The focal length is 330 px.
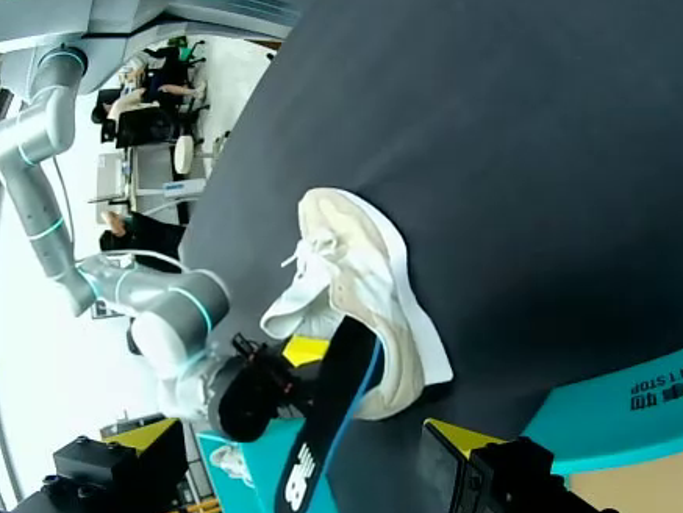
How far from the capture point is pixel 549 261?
0.818 ft

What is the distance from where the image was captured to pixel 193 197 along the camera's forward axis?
3.082 meters

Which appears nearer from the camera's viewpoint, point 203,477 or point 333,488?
point 333,488

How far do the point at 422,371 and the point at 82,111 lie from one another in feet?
16.842

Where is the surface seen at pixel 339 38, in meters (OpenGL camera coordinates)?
(0.008, 0.336, -0.427)

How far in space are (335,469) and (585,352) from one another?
454mm

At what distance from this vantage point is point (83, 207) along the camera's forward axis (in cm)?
284.6

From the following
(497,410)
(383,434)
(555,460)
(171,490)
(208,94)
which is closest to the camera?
(171,490)

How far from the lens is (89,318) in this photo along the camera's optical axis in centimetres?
247.9

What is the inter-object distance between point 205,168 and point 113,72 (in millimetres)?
2726

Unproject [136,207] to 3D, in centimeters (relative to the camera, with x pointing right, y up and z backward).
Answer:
(-203.2, 56.2, -285.8)

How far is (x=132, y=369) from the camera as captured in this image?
254.2 cm

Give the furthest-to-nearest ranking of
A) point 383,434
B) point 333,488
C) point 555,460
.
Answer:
point 333,488, point 383,434, point 555,460

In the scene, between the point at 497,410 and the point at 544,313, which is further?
the point at 497,410

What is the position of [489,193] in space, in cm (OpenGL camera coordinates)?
(14.2, 6.3, -29.1)

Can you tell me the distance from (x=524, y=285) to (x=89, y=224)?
387.0cm

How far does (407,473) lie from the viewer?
36.8cm

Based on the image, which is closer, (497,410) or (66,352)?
(497,410)

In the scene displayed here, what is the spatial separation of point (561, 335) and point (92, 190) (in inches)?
165.05

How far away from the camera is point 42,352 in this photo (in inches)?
80.46

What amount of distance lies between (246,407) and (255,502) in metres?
0.623

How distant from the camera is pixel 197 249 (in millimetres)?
976

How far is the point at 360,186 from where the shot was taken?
16.66 inches
